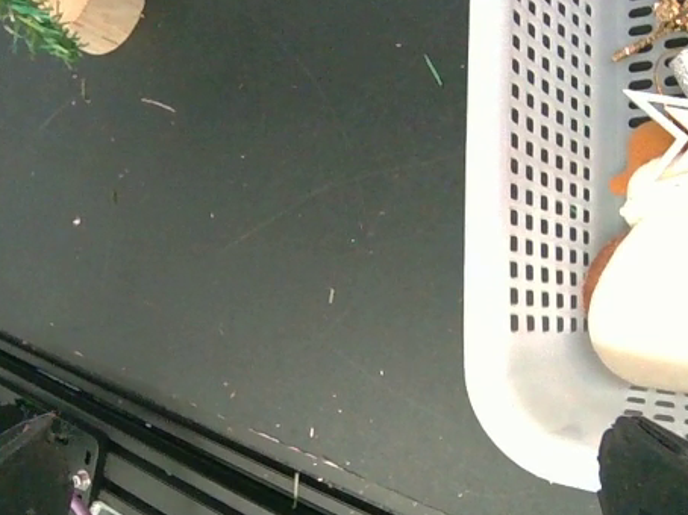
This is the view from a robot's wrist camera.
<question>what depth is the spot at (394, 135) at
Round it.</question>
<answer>37 cm from the camera.</answer>
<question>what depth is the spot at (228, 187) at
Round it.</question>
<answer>43 cm from the camera.</answer>
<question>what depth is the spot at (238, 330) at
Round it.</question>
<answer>41 cm from the camera.</answer>
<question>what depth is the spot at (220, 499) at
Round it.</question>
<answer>41 cm from the camera.</answer>
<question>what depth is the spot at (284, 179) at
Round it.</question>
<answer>41 cm from the camera.</answer>
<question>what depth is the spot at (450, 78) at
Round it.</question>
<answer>35 cm from the camera.</answer>
